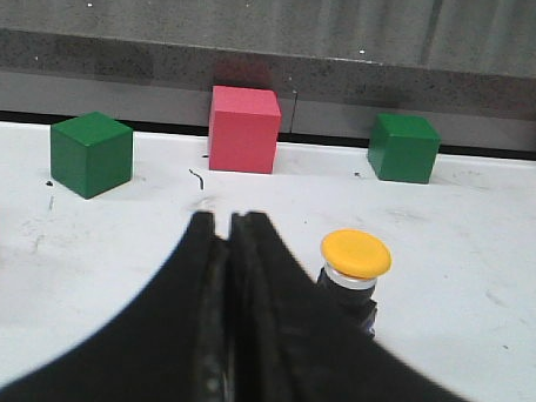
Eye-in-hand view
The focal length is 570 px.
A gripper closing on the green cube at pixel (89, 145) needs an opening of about 6 centimeters.
